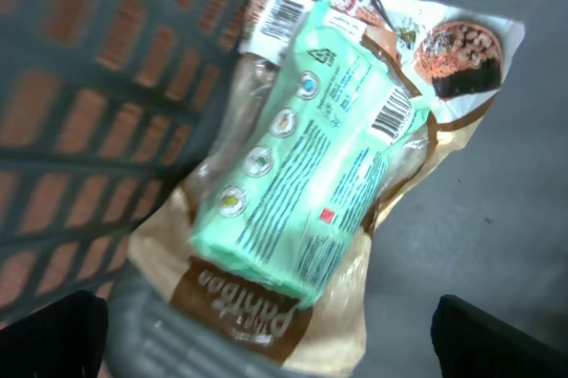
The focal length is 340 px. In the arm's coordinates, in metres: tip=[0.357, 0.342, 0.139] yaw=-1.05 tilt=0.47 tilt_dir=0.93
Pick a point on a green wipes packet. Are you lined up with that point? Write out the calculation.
Green wipes packet: at (285, 206)
Spot straight below the gripper: (285, 267)
Gap right in the picture ≈ 0.000 m
Gap up in the picture ≈ 0.026 m
Picture right, in the arm's axes = (cos(yaw), sin(yaw)) = (cos(-1.05), sin(-1.05)) = (0.498, -0.867)
Picture up, in the arm's axes = (-sin(yaw), cos(yaw)) = (0.867, 0.498)
Move = gap right × picture right + gap up × picture up = 0.000 × (0.498, -0.867) + 0.026 × (0.867, 0.498) = (0.023, 0.013) m
Target = tip + move = (0.357, 0.342) + (0.023, 0.013) = (0.380, 0.355) m
Distance to move = √(0.023² + 0.013²) = 0.026 m
Lined up (within 0.02 m)? 0.026 ≥ 0.02, so no
